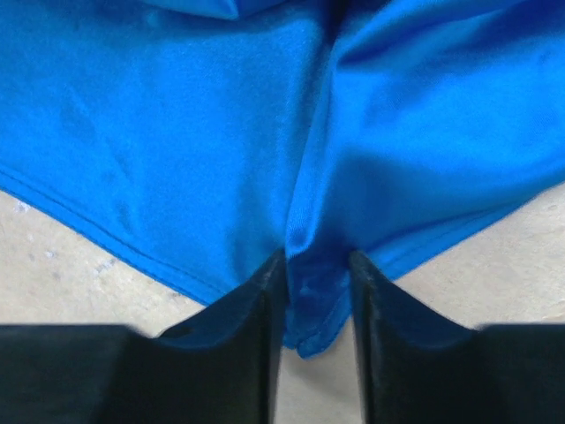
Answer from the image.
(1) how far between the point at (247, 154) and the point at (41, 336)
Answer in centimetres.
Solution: About 11.9 centimetres apart.
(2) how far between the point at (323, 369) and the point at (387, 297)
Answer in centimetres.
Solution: About 7.6 centimetres apart.
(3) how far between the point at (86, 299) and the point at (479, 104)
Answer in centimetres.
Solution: About 17.2 centimetres apart.
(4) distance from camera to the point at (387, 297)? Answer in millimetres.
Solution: I'd say 92 millimetres.
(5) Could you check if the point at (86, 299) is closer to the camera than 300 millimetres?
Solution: Yes.
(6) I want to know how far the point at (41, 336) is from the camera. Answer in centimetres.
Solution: Looks like 3.6 centimetres.
